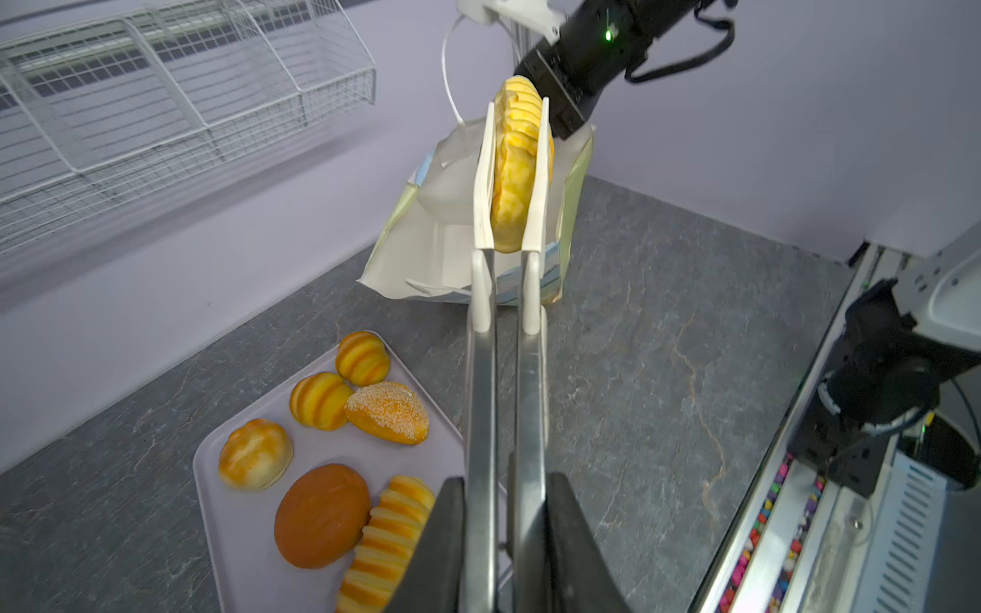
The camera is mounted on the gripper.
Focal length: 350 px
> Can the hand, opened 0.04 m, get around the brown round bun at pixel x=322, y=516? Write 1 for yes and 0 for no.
0
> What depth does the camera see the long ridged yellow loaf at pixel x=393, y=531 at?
approximately 0.336 m
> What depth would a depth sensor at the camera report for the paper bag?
approximately 0.380 m
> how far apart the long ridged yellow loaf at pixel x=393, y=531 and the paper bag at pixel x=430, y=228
approximately 0.288 m
